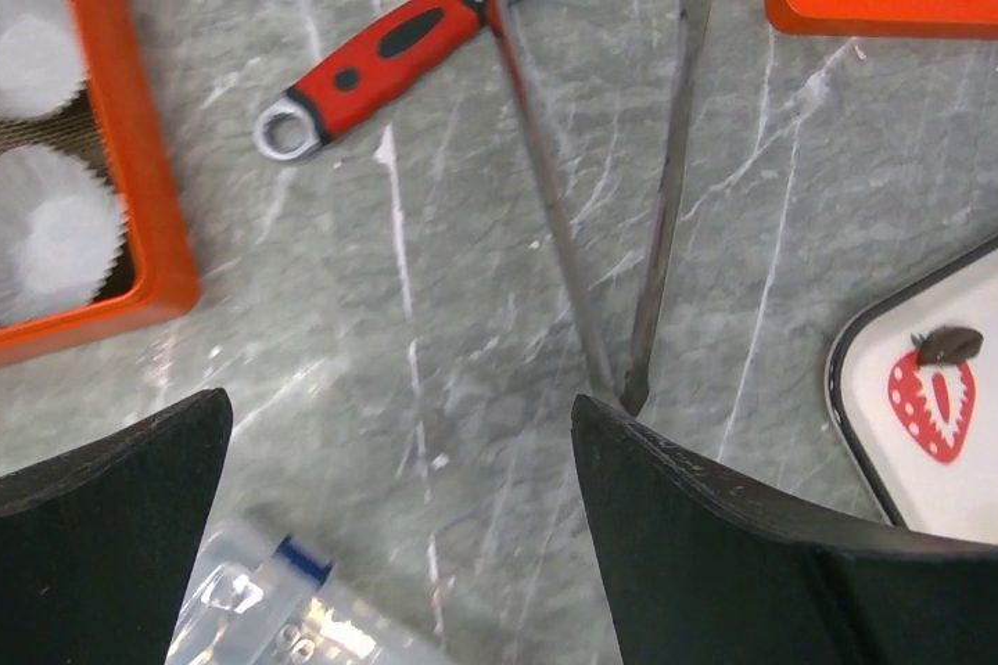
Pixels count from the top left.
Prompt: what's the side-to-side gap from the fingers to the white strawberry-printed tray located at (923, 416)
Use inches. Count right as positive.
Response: 10.5

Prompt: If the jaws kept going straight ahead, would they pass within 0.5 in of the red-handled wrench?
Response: no

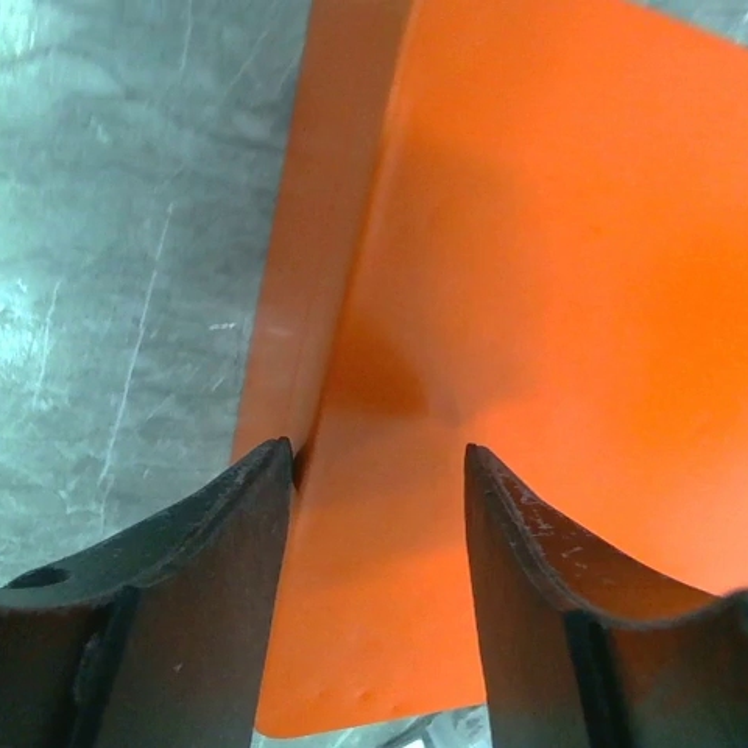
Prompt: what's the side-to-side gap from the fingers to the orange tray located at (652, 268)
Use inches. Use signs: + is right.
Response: 2.5

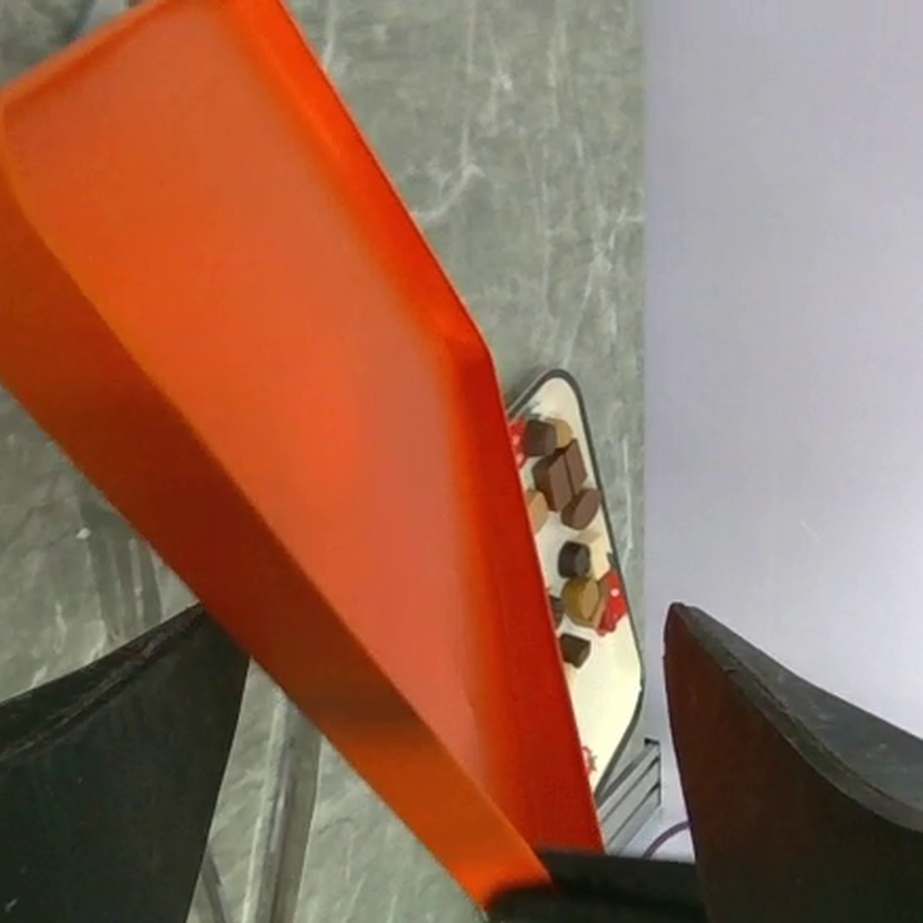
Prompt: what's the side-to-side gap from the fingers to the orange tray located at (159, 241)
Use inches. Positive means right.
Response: -2.2

